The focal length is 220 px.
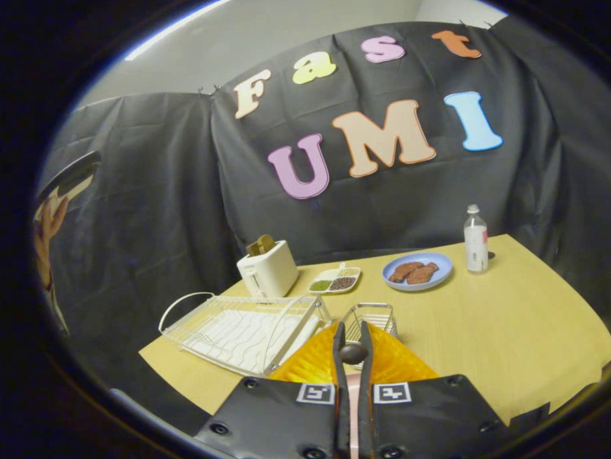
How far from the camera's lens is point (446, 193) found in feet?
2.285

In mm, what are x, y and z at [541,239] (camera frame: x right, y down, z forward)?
(933, 28, 476)

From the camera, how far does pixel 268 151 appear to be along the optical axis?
1.056 metres

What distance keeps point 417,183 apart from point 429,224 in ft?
0.649

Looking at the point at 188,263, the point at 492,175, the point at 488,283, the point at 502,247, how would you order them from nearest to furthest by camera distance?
the point at 488,283 < the point at 502,247 < the point at 492,175 < the point at 188,263

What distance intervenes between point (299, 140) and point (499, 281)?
3.315ft

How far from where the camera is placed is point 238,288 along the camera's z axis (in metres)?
0.948

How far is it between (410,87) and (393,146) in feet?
1.133

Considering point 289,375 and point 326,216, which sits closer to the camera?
point 289,375

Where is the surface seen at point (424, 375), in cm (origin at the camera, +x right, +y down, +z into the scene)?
(4.8, 7.5, 6.4)

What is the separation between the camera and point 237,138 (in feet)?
3.774

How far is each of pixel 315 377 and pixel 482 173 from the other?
2.933 feet

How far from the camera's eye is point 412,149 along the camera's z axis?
72.8cm

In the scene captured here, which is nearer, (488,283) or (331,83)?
(488,283)

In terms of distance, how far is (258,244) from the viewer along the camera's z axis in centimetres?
75.7

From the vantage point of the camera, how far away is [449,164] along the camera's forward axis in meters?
0.662

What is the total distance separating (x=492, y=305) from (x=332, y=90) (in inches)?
44.02

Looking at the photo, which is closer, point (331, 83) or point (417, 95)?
point (417, 95)

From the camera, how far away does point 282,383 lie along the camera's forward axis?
6.6 cm

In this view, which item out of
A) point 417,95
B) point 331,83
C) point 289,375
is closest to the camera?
point 289,375

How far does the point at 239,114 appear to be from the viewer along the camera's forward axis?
1113 mm

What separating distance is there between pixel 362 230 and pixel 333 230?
0.139 metres

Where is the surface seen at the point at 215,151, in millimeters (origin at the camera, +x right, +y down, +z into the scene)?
(-636, -593, 1287)
